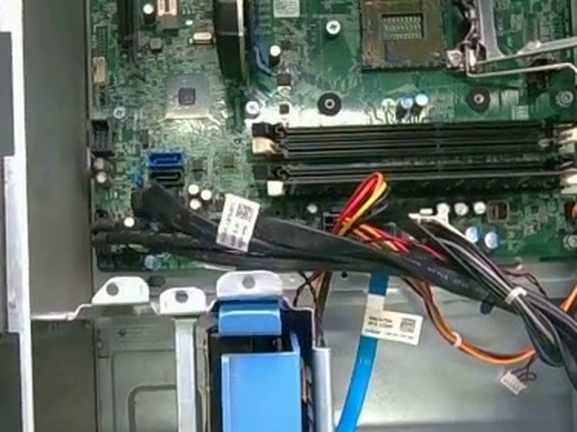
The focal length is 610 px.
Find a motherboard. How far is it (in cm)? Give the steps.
Position in the image: (277, 62)
Edges: (91, 87), (576, 87)
Apparent size = 576 - 91 = 485 px
Physical size ≈ 24.2 cm
Distance = focal length · physical size / apparent size = 610 · 24.2 / 485 = 30.4 cm
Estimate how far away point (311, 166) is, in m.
0.297
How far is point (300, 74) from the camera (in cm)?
30.6
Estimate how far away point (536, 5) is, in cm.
30.4
